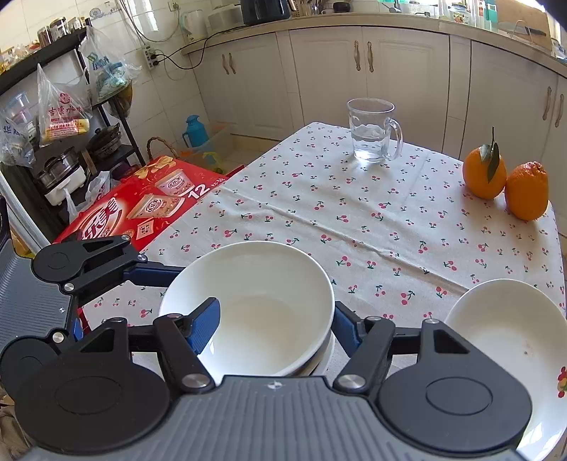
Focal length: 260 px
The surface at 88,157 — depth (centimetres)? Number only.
101

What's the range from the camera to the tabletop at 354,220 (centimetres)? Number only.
33

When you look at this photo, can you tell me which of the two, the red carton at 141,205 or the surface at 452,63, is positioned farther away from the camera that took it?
surface at 452,63

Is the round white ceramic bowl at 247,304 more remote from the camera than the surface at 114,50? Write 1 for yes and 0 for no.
0

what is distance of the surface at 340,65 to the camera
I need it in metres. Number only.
0.96

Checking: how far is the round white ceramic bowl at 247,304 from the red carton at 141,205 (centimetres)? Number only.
44

